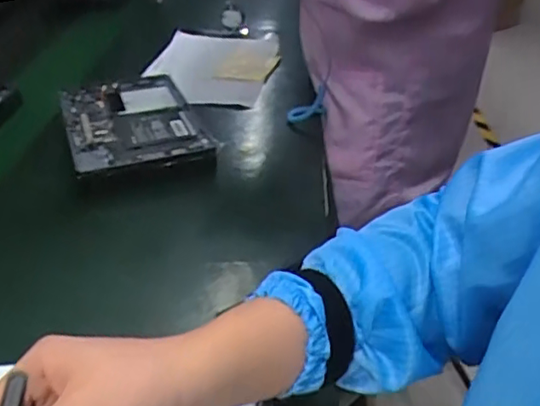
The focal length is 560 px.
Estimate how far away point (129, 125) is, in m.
0.729
